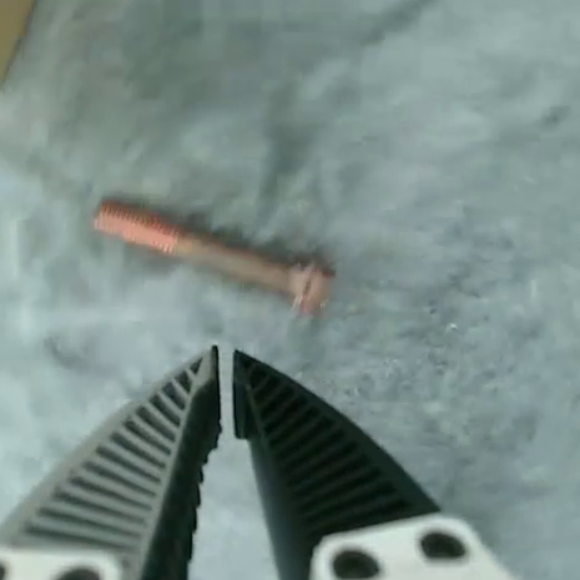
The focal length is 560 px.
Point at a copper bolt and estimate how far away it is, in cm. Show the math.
Pixel: (213, 253)
Opposite edges: (100, 204), (328, 295)
Apparent size = sqrt((328 - 100)^2 + (295 - 204)^2) = 245 px
True size ≈ 7.2 cm
Depth = focal length * true size / apparent size = 560 * 7.2 / 245 = 16.5 cm
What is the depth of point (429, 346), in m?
0.171
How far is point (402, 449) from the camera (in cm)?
18.3
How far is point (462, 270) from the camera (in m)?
0.162
